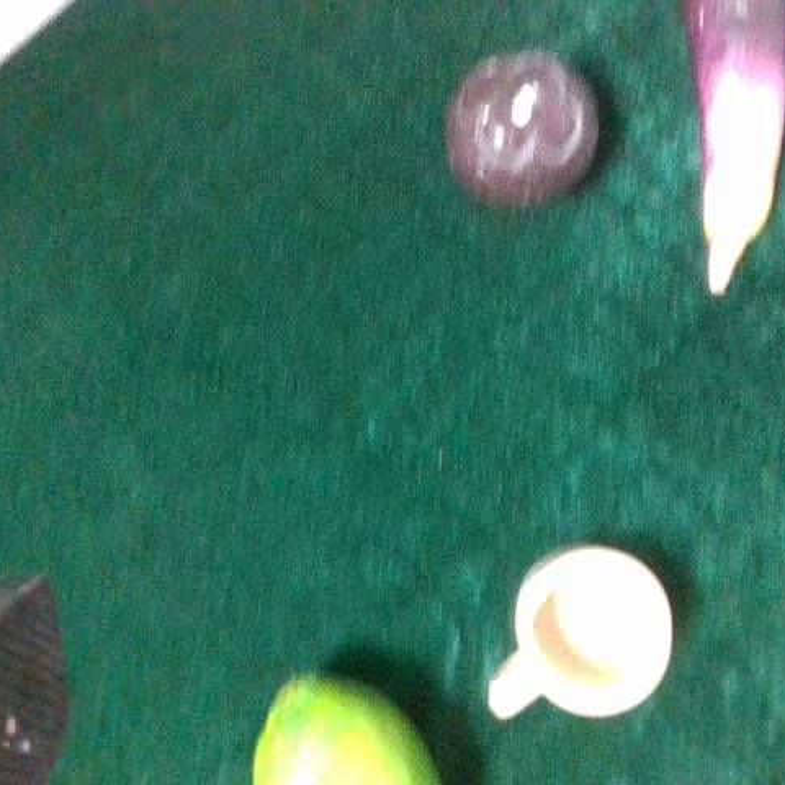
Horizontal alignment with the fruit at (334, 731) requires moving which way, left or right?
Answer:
left
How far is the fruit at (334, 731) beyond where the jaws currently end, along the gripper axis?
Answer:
17.3 cm
